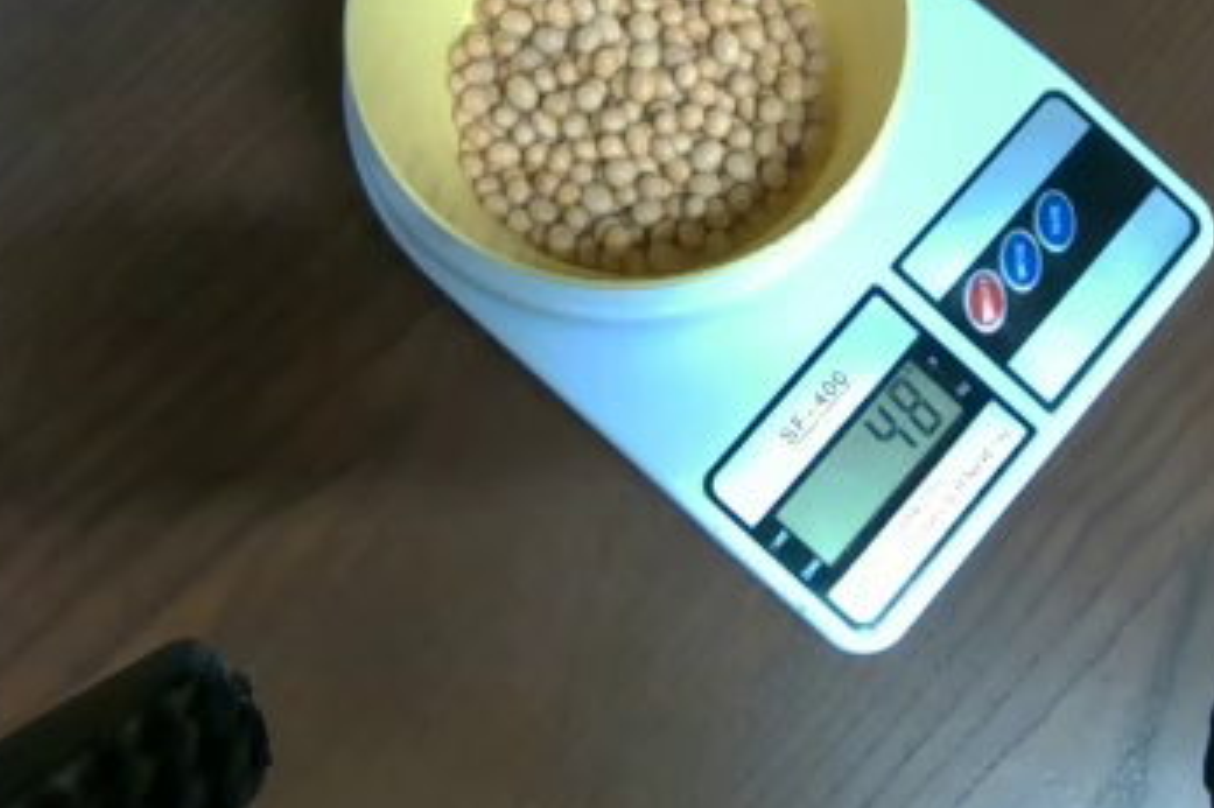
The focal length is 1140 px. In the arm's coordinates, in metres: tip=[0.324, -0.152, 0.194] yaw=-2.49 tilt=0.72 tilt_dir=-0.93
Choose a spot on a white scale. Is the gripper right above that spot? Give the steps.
White scale: pixel (844, 410)
Going straight down, the gripper lands at: (726, 645)
Offset right in the picture ≈ 0.029 m
Offset up in the picture ≈ 0.057 m
Picture right, in the arm's axes = (cos(yaw), sin(yaw)) = (cos(-2.49), sin(-2.49)) = (-0.795, -0.606)
Picture up, in the arm's axes = (-sin(yaw), cos(yaw)) = (0.606, -0.795)
Move = offset right · picture right + offset up · picture up = 0.029 · (-0.795, -0.606) + 0.057 · (0.606, -0.795) = (0.011, -0.063) m
New position = tip + move = (0.324, -0.152) + (0.011, -0.063) = (0.335, -0.215) m
Length of the move = √(0.011² + (-0.063)²) = 0.064 m
Lined up (within 0.02 m)? 0.064 ≥ 0.02, so no
